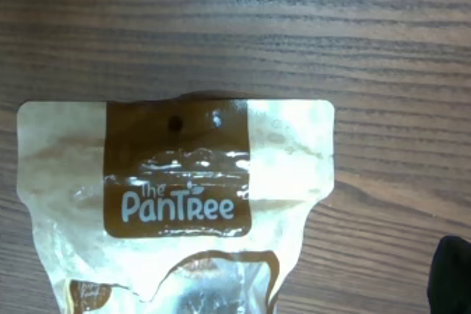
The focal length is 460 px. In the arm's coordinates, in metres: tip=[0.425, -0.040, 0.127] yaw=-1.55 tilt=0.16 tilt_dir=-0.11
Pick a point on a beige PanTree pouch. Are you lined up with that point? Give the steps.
Beige PanTree pouch: at (172, 186)
Going straight down, the gripper lands at: (174, 91)
Gap right in the picture ≈ -0.001 m
Gap up in the picture ≈ -0.040 m
Picture right, in the arm's axes = (cos(yaw), sin(yaw)) = (cos(-1.55), sin(-1.55)) = (0.021, -1.000)
Picture up, in the arm's axes = (-sin(yaw), cos(yaw)) = (1.000, 0.021)
Move = gap right × picture right + gap up × picture up = -0.001 × (0.021, -1.000) + (-0.040) × (1.000, 0.021) = (-0.040, 0.000) m
New position = tip + move = (0.425, -0.040) + (-0.040, 0.000) = (0.385, -0.040) m
Length of the move = √((-0.040)² + 0.000²) = 0.040 m
Lined up (within 0.02 m)? 0.040 ≥ 0.02, so no
